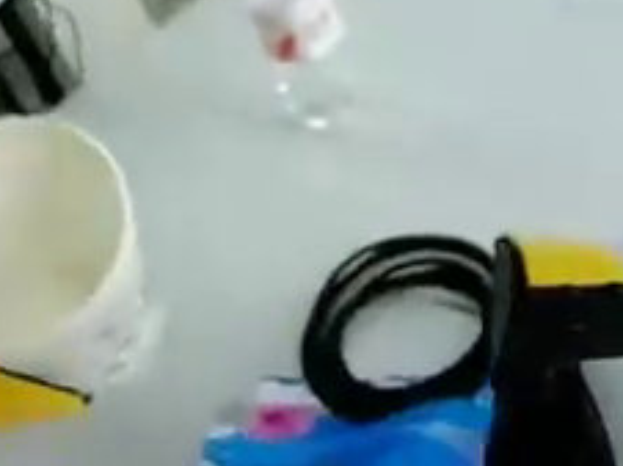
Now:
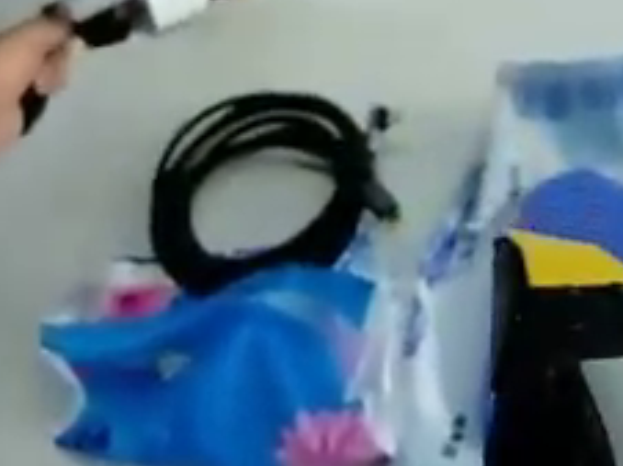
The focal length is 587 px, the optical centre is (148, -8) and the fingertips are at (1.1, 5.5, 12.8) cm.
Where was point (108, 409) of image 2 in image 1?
out of view
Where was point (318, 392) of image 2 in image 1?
out of view
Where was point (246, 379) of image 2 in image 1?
out of view
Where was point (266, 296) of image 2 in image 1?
[420, 426]
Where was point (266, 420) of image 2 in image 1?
out of view
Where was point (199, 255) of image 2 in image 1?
[350, 382]
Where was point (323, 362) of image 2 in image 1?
out of view
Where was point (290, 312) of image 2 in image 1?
[442, 442]
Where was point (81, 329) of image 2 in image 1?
[238, 443]
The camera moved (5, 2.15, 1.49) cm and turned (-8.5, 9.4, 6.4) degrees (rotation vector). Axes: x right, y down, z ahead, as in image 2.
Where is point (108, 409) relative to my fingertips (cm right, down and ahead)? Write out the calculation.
Match in image 1: out of view, so can't triangulate
Depth by eye ≈ 18.1 cm
Right of the camera ≈ -1.5 cm
Down from the camera ≈ 15.8 cm
Offset = (right, down, depth) - fingertips = (-1.5, 15.8, 18.1) - (1.1, 5.5, 12.8) = (-2.6, 10.3, 5.3) cm
Between the fingers? no
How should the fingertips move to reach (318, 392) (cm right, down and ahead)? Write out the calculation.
Match in image 1: out of view, so can't triangulate
Depth by eye ≈ 14.9 cm
Right of the camera ≈ 5.4 cm
Down from the camera ≈ 12.8 cm
Offset = (right, down, depth) - fingertips = (5.4, 12.8, 14.9) - (1.1, 5.5, 12.8) = (4.3, 7.3, 2.1) cm
Between the fingers? no
